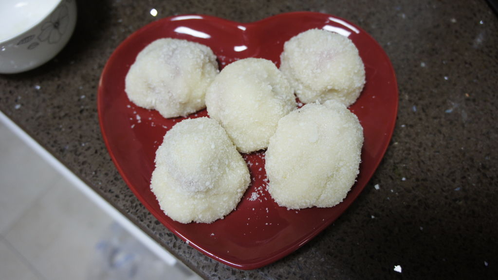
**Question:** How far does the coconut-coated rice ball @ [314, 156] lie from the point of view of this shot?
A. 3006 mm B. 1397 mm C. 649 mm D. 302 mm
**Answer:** D.

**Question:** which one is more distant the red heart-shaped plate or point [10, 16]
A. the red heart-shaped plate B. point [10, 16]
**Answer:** B.

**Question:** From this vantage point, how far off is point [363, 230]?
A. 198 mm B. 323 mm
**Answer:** B.

